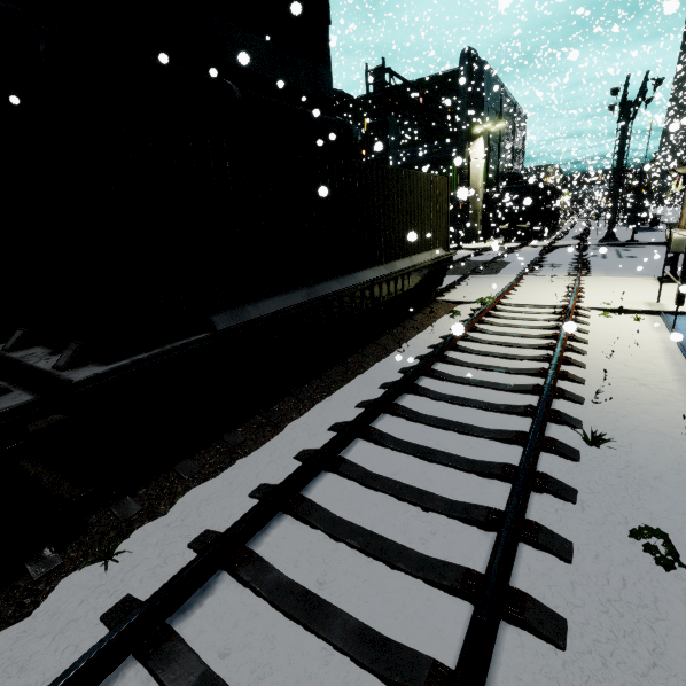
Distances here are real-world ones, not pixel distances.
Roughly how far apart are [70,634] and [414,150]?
40.0 metres

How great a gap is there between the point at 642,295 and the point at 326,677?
13379mm

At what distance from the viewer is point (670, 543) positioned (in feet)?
10.6

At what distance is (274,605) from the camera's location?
289 cm

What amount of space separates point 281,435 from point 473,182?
34.9 meters

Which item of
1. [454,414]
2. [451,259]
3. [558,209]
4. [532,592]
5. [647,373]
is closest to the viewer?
[532,592]

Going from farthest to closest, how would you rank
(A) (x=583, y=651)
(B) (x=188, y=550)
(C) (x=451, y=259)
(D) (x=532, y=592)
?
(C) (x=451, y=259) → (B) (x=188, y=550) → (D) (x=532, y=592) → (A) (x=583, y=651)

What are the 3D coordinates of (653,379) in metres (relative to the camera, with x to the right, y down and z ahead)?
(5.34, 0.62, 6.30)

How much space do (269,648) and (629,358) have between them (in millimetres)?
7888

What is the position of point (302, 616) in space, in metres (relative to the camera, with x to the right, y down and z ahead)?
(-0.30, 2.04, 2.78)

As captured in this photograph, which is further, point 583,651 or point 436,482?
point 436,482

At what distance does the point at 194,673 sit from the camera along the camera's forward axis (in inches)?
97.1

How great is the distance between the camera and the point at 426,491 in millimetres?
3925

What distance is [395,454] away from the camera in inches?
184

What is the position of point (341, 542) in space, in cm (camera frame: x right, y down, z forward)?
(-1, 184, 343)

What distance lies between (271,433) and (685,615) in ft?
15.1

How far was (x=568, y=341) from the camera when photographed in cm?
801

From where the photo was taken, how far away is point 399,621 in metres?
2.74

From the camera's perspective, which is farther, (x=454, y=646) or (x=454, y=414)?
(x=454, y=414)

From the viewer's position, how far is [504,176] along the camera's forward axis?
1651 inches

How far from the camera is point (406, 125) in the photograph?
35.4m

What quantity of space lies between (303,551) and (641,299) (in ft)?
40.0

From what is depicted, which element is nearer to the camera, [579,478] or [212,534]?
[212,534]
